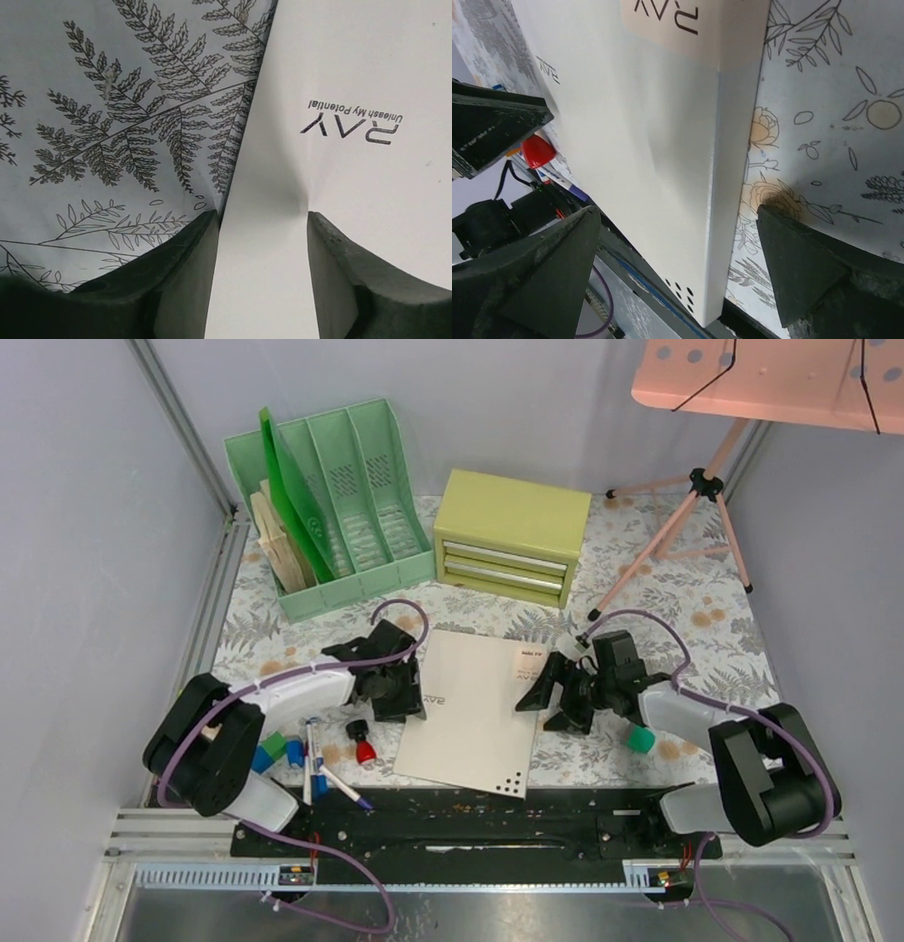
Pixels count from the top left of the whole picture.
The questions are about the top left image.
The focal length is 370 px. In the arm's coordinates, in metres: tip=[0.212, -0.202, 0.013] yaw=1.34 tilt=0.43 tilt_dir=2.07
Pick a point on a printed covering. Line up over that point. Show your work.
Printed covering: pixel (74, 93)
Spot straight below the gripper: (257, 213)
Gap right in the picture ~ -0.056 m
Gap up in the picture ~ 0.059 m
Picture right, in the arm's axes = (cos(yaw), sin(yaw)) = (cos(1.34), sin(1.34)) = (0.229, 0.973)
Picture up, in the arm's axes = (-sin(yaw), cos(yaw)) = (-0.973, 0.229)
Move = gap right * picture right + gap up * picture up = -0.056 * (0.229, 0.973) + 0.059 * (-0.973, 0.229) = (-0.070, -0.041) m
Goal = tip + move = (0.212, -0.202) + (-0.070, -0.041) = (0.142, -0.243) m
Length of the move = sqrt((-0.070)**2 + (-0.041)**2) = 0.081 m
Already lined up (within 0.02 m)? 0.081 >= 0.02, so no
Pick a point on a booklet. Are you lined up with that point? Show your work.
Booklet: pixel (431, 67)
Spot straight below the gripper: (257, 213)
Gap right in the picture ~ 0.063 m
Gap up in the picture ~ 0.058 m
Picture right, in the arm's axes = (cos(yaw), sin(yaw)) = (cos(1.34), sin(1.34)) = (0.229, 0.973)
Picture up, in the arm's axes = (-sin(yaw), cos(yaw)) = (-0.973, 0.229)
Move = gap right * picture right + gap up * picture up = 0.063 * (0.229, 0.973) + 0.058 * (-0.973, 0.229) = (-0.042, 0.075) m
Goal = tip + move = (0.212, -0.202) + (-0.042, 0.075) = (0.170, -0.127) m
Length of the move = sqrt((-0.042)**2 + 0.075**2) = 0.086 m
Lined up (within 0.02 m)? 0.086 >= 0.02, so no
